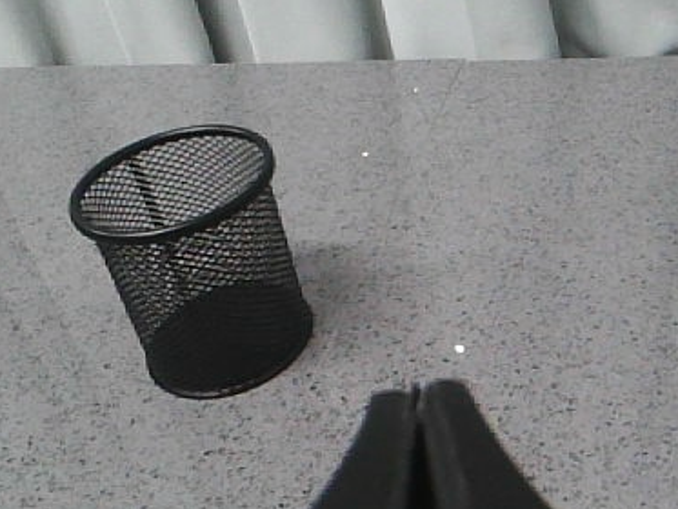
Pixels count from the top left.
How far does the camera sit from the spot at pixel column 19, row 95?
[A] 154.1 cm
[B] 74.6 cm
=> B
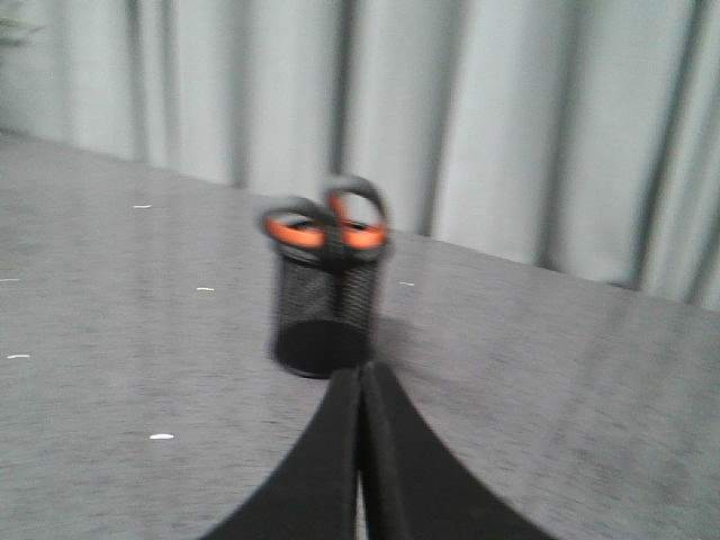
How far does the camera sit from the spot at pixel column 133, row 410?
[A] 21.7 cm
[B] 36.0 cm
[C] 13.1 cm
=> B
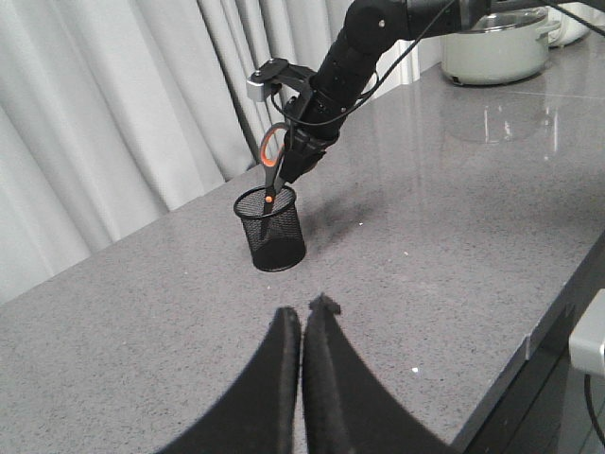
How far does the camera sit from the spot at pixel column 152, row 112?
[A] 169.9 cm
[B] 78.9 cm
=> B
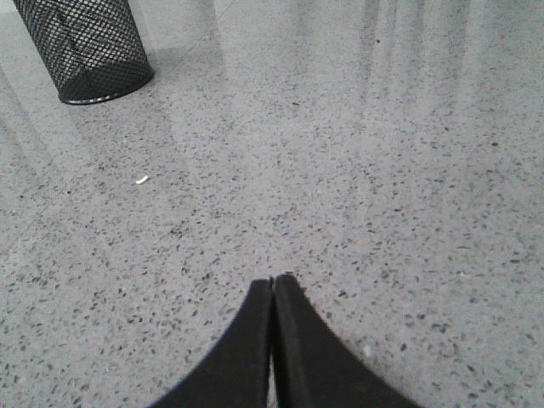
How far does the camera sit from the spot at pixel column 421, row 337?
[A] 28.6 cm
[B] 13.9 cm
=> B
